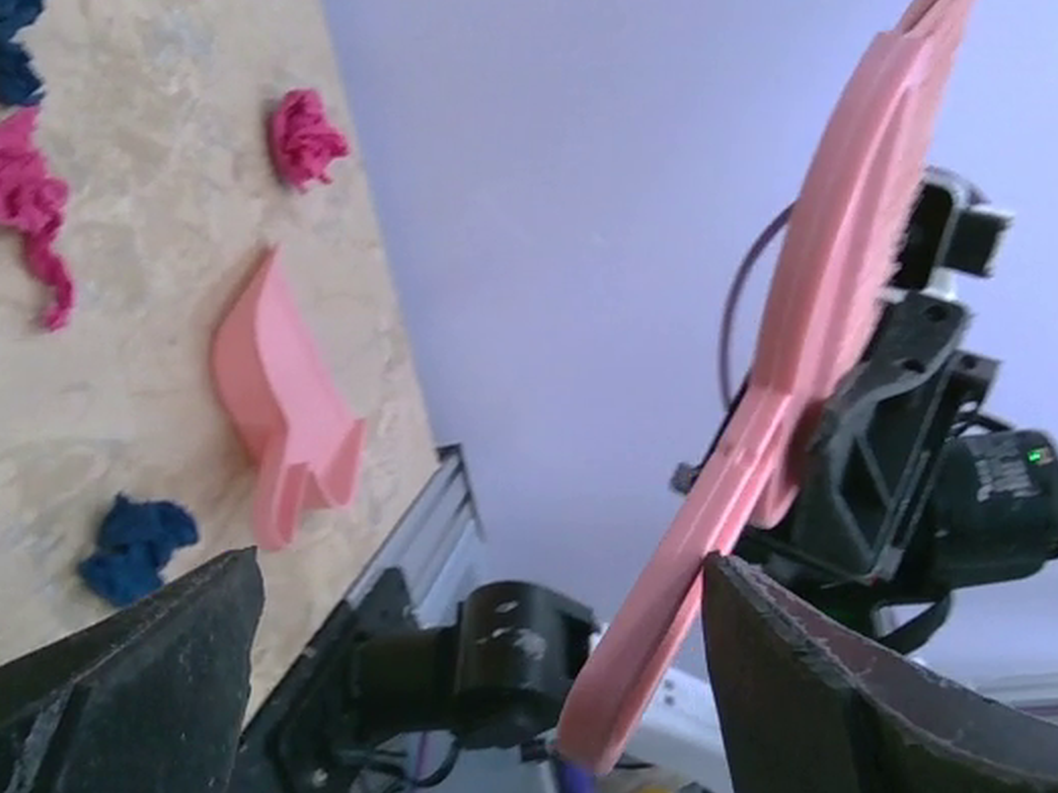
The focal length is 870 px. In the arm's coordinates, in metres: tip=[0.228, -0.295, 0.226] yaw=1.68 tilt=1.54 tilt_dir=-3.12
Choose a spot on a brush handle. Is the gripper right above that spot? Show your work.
Brush handle: pixel (667, 623)
Where the gripper would land: left of the image
Gap right in the image ≈ 0.020 m
Gap up in the image ≈ -0.005 m
Image right, in the arm's axes = (cos(yaw), sin(yaw)) = (cos(1.68), sin(1.68)) = (-0.109, 0.994)
Image up, in the arm's axes = (-sin(yaw), cos(yaw)) = (-0.994, -0.109)
Move = gap right × image right + gap up × image up = 0.020 × (-0.109, 0.994) + (-0.005) × (-0.994, -0.109) = (0.003, 0.020) m
Goal = tip + move = (0.228, -0.295) + (0.003, 0.020) = (0.231, -0.275) m
Distance to move = √(0.003² + 0.020²) = 0.02022 m
Lined up (within 0.02 m)? 0.02022 ≥ 0.02, so no
